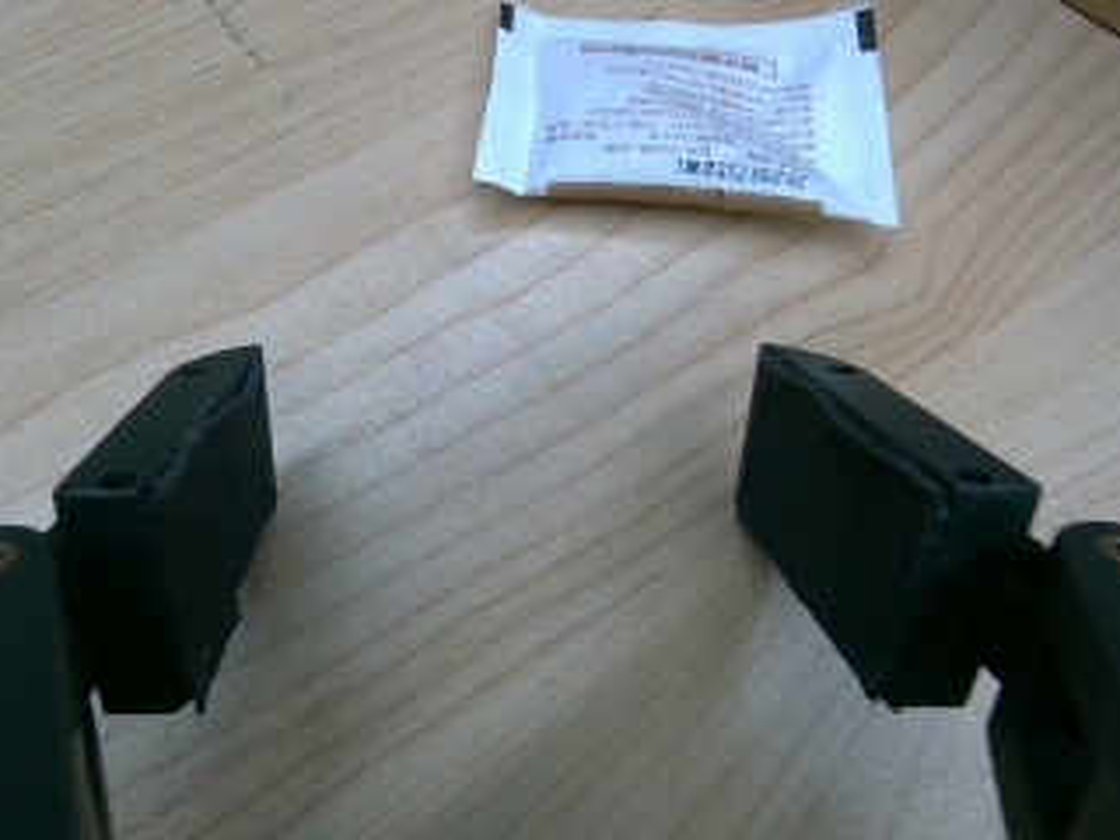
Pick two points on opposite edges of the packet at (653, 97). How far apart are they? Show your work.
Real span ~ 6.6 cm
Edge pixels: (491, 83), (882, 117)
Span in pixels = sqrt((882 - 491)**2 + (117 - 83)**2) = 392 px
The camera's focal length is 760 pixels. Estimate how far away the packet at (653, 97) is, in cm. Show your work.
Depth = focal length * real span / span in pixels = 760 * 6.6 / 392 = 12.8 cm
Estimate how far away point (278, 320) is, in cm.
11.6
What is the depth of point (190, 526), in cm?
7.0
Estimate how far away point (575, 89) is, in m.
0.129
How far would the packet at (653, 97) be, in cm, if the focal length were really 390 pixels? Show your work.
Depth = focal length * real span / span in pixels = 390 * 6.6 / 392 = 6.6 cm
